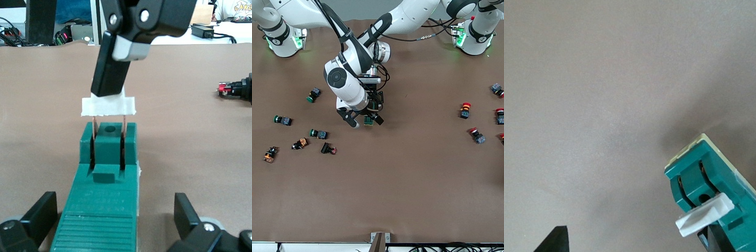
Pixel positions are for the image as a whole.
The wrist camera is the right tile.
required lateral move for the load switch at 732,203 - Right.
